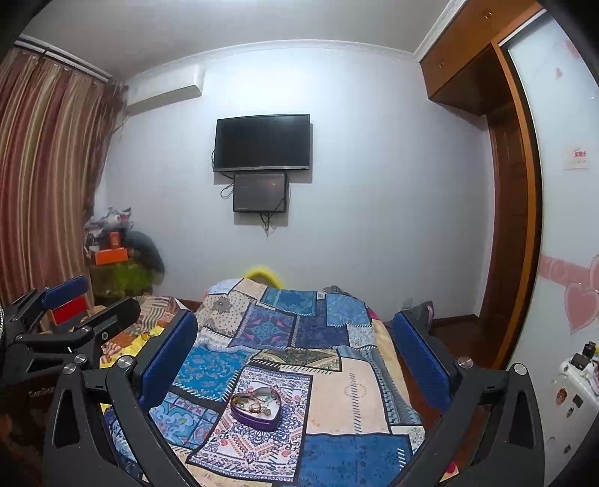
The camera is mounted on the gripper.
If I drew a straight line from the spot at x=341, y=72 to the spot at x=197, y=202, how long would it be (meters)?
about 1.64 metres
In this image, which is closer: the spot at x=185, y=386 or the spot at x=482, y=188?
the spot at x=185, y=386
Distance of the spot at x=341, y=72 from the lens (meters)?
about 1.50 metres
